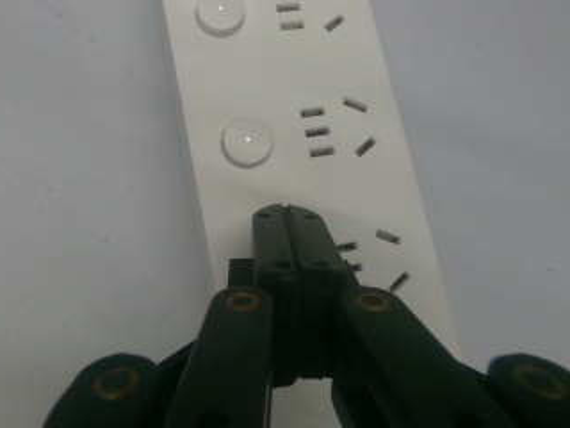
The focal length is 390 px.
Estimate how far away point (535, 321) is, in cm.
15.6
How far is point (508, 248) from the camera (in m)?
0.16
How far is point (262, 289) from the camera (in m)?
0.07
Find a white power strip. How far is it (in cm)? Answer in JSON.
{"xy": [294, 138], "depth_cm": 12.3}
